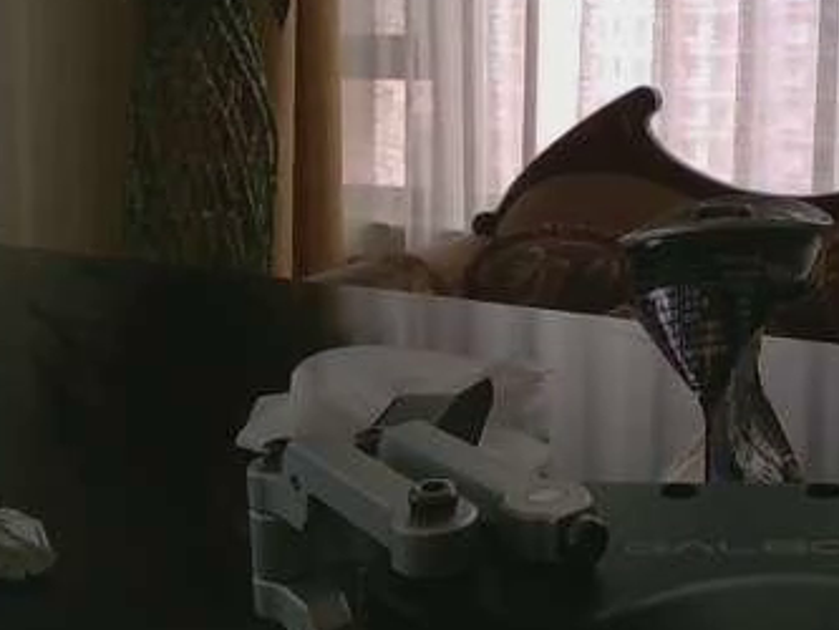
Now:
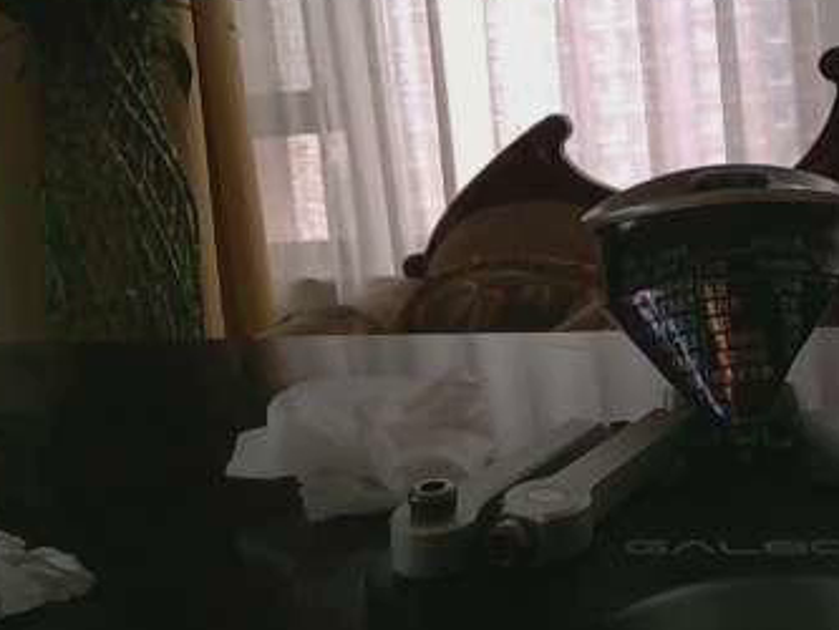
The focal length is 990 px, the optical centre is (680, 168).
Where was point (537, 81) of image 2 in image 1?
[628, 55]
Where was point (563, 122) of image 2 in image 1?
[651, 96]
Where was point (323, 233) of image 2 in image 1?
[399, 180]
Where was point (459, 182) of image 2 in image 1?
[539, 145]
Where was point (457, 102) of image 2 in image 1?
[545, 66]
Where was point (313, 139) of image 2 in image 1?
[400, 86]
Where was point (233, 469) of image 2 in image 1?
[243, 439]
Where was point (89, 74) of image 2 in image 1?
out of view
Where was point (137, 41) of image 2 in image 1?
out of view
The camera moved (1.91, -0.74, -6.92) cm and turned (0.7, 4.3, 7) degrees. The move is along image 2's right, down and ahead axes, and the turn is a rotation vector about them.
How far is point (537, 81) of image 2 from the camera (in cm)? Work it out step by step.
Same point in image 1: (628, 55)
Lens distortion: small
Without the rotation = (628, 55) rotated by (-0.7, -4.3, -7) degrees = (541, 78)
Shift in x = 541 − 537 = 4 px, too small to triangulate
Depth ≈ 250.8 cm
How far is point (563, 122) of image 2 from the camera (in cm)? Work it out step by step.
Same point in image 1: (651, 96)
Lens distortion: small
Without the rotation = (651, 96) rotated by (-0.7, -4.3, -7) degrees = (569, 116)
Shift in x = 569 − 563 = 6 px, too small to triangulate
Depth ≈ 190.3 cm
